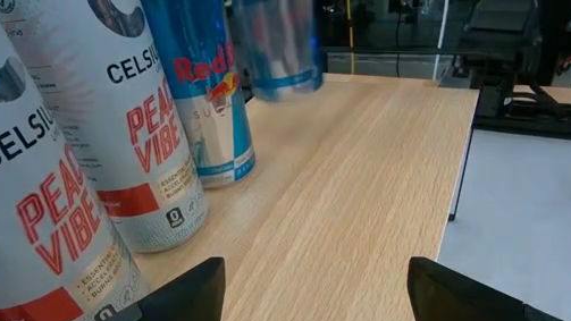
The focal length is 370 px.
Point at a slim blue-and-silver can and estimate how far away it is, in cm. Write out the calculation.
Pixel: (275, 20)
Endpoints: (246, 52), (317, 42)
Apparent size = sqrt((317 - 246)**2 + (52 - 42)**2) = 72 px
Physical size ~ 4.7 cm
Depth = focal length * physical size / apparent size = 370 * 4.7 / 72 = 24.2 cm
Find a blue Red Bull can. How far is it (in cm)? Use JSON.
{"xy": [187, 23], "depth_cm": 17.8}
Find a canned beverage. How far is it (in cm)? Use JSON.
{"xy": [81, 40], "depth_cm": 13.2}
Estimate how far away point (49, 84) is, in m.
0.14
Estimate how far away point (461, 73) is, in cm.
52.7
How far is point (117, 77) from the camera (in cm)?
14.5
